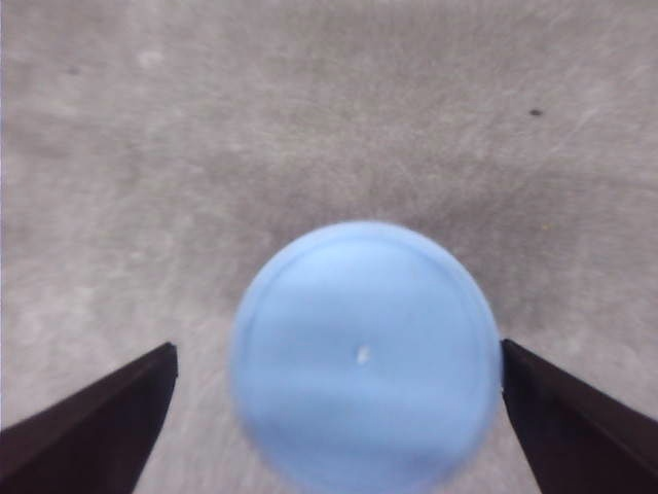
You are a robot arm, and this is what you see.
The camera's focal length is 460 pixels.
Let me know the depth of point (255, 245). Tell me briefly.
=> 21 centimeters.
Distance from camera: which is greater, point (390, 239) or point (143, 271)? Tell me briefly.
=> Farther: point (143, 271)
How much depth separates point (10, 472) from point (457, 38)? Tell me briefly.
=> by 15 centimeters
